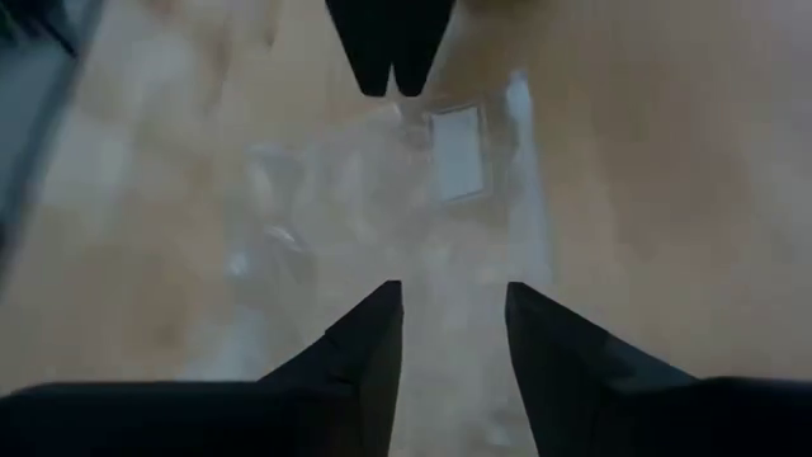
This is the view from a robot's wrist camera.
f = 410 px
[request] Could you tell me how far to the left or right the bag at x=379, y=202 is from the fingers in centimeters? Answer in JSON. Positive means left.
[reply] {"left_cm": 2.5}
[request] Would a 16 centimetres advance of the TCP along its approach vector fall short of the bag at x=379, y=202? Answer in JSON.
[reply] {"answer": false}
